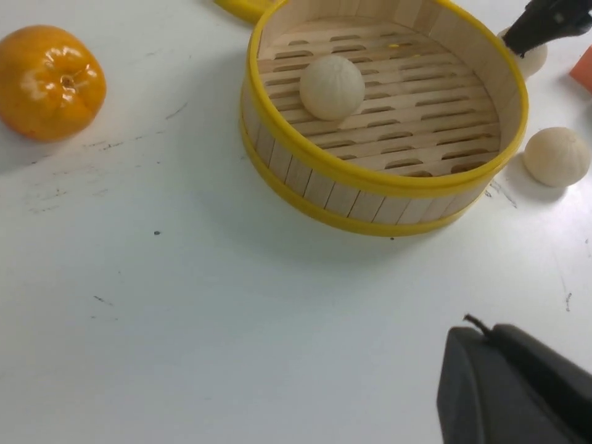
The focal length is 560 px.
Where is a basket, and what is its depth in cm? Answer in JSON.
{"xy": [362, 179], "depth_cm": 36.3}
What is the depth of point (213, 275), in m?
0.387
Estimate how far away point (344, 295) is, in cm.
39.2
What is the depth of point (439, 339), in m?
0.384
